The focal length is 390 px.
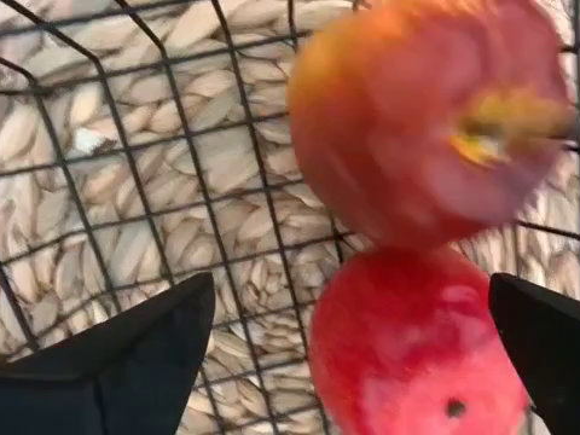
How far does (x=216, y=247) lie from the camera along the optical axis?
181 millimetres

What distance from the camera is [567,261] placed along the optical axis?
0.191m

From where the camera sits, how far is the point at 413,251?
0.451 feet

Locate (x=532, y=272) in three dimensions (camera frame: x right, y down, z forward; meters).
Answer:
(0.124, 0.028, 0.192)

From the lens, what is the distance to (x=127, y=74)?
0.529ft

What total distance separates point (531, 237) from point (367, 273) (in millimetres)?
105

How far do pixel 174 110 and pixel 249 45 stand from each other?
1.59 inches

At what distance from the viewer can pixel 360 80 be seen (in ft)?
0.300

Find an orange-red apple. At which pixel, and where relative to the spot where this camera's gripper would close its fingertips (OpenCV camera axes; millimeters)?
(422,121), offset (11, -41, -19)

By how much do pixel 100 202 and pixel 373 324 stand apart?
0.405ft

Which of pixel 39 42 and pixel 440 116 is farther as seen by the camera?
pixel 39 42

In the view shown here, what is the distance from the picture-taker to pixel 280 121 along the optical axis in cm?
16.9

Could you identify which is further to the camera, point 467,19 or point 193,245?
point 193,245

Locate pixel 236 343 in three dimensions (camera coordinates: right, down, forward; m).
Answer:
(-0.026, 0.061, 0.193)

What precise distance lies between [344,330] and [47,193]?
133 mm

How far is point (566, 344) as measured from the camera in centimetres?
7.5

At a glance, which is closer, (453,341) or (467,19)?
(467,19)

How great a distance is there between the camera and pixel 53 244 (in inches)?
6.86
